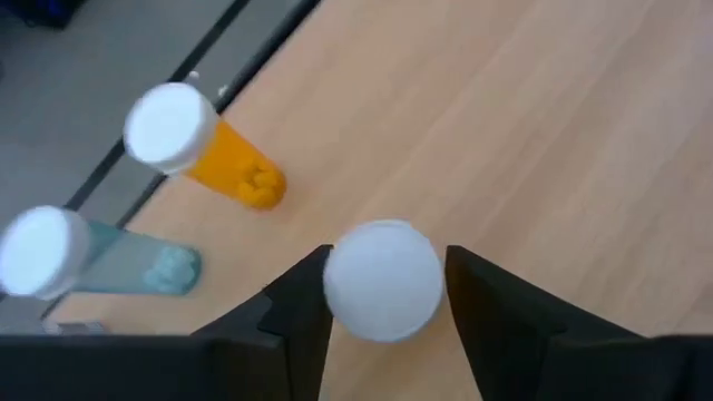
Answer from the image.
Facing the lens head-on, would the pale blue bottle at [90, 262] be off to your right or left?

Right.

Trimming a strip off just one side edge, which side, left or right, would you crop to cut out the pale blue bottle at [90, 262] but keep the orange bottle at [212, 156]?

Left.

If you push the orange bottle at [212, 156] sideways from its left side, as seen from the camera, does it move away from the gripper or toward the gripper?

Toward the gripper.

